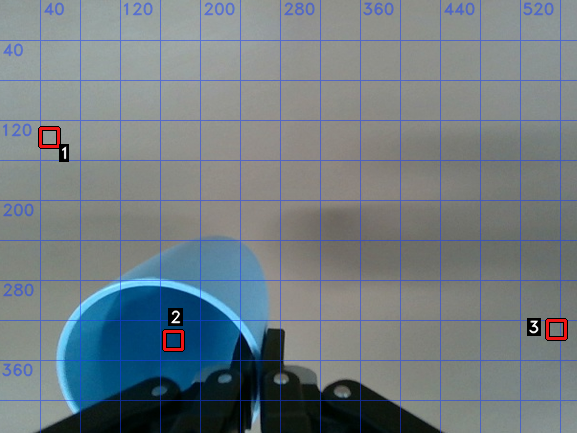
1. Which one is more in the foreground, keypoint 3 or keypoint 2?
keypoint 2
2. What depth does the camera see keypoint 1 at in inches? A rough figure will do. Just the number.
14
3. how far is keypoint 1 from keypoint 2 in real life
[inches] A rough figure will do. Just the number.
11
